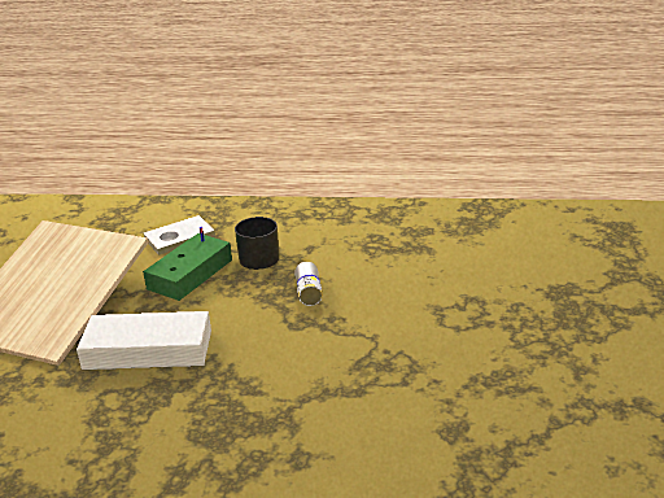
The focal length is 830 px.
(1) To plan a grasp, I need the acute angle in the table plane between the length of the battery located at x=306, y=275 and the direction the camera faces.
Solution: 5 deg.
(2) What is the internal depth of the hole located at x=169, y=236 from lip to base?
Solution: 0.7 centimetres.
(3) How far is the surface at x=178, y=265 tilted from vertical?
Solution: 88 deg.
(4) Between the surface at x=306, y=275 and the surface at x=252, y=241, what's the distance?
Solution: 8.6 centimetres.
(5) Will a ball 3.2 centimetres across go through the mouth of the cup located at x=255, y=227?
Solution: Yes.
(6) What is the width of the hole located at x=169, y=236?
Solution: 2.4 centimetres.
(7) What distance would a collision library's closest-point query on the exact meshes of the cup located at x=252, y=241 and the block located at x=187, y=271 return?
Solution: 0.7 centimetres.
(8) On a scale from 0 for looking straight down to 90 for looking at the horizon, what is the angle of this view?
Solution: 59 deg.
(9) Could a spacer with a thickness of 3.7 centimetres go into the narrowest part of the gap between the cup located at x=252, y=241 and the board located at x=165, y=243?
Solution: Yes.
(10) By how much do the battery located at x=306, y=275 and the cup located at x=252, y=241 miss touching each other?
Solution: 4.7 centimetres.
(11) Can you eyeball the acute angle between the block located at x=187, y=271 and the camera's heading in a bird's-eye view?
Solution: 33 deg.
